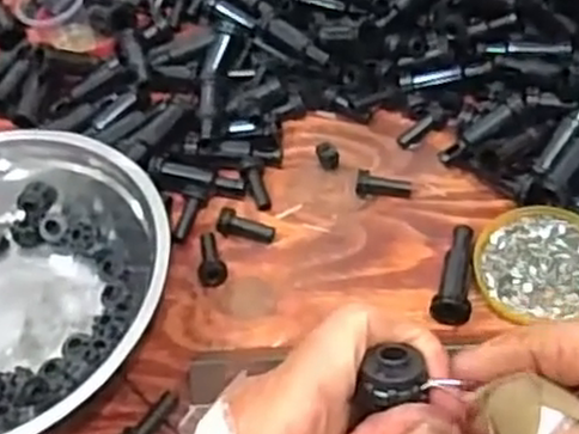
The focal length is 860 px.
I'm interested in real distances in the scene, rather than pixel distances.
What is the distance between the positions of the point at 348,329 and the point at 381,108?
15.41 inches

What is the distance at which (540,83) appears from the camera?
0.582 m

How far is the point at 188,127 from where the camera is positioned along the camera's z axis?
0.622m

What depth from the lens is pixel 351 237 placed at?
0.570 meters

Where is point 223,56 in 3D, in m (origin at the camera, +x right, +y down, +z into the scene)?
(-0.050, -0.124, 0.668)

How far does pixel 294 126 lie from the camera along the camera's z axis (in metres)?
0.637

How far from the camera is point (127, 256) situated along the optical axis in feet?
1.897

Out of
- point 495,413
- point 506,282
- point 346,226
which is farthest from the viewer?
point 346,226

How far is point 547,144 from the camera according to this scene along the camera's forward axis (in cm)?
56.2

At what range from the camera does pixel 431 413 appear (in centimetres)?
24.3

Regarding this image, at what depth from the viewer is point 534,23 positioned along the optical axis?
61.3 cm

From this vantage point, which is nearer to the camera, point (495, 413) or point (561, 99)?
point (495, 413)

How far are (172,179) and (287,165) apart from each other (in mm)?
80

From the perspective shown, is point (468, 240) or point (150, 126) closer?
point (468, 240)

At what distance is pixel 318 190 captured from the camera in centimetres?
59.9

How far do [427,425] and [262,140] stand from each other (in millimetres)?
393

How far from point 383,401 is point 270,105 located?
0.399m

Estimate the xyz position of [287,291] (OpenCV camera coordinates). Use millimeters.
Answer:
(0, 47, 556)

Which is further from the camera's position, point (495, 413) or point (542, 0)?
point (542, 0)

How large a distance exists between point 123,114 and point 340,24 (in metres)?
0.176

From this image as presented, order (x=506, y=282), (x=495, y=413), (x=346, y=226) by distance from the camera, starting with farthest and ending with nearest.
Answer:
(x=346, y=226) > (x=506, y=282) > (x=495, y=413)

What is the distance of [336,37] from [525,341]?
1.368ft

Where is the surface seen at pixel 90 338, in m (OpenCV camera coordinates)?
(-0.119, 0.073, 0.538)
